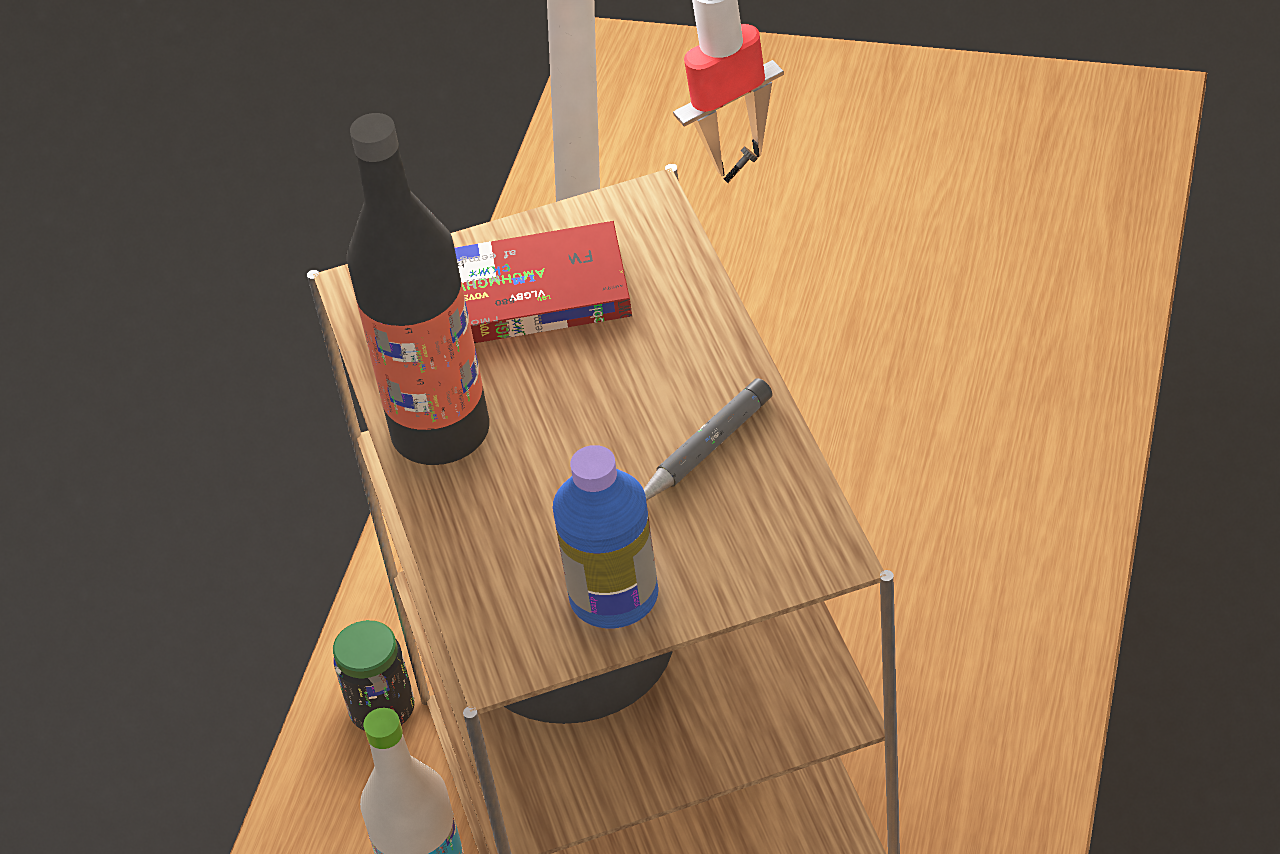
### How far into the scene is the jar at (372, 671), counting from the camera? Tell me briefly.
234 cm or so.

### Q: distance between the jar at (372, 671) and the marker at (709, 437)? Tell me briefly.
Estimated: 64 cm.

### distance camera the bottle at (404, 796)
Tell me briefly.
About 210 cm from the camera.

